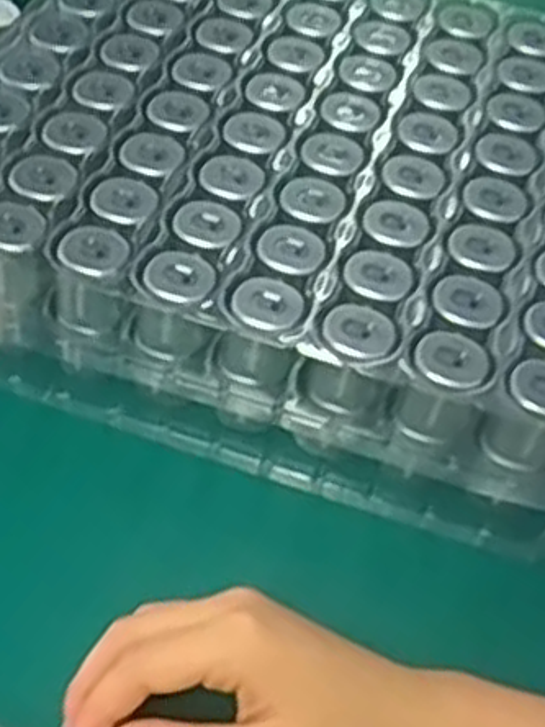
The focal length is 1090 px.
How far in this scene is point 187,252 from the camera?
0.477 m

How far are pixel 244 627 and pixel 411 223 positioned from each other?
0.218m

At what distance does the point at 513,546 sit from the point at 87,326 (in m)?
0.212

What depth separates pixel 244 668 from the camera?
370 mm

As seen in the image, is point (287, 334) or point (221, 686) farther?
point (287, 334)

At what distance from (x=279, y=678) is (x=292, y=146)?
0.873 ft

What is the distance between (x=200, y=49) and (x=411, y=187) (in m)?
0.144

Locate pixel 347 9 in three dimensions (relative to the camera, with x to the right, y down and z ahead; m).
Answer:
(0.043, -0.204, 0.625)

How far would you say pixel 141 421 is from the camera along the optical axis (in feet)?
1.655

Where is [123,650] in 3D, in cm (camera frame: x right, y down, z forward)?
(-5.3, 10.1, 38.4)

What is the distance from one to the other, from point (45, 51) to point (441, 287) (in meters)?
0.249

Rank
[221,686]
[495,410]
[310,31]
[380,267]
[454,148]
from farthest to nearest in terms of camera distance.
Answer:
1. [310,31]
2. [454,148]
3. [380,267]
4. [495,410]
5. [221,686]

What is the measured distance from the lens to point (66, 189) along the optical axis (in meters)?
0.498

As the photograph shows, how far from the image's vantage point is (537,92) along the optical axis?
1.926 feet

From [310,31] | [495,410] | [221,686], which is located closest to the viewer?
[221,686]

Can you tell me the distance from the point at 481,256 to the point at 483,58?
162 millimetres

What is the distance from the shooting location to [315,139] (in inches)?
21.22

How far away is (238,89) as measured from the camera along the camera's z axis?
56.0 centimetres

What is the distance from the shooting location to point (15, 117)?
527mm

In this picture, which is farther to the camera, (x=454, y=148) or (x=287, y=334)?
(x=454, y=148)

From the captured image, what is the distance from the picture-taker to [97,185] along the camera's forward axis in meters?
0.498

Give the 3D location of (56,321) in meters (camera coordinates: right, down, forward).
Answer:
(-0.097, -0.019, 0.487)
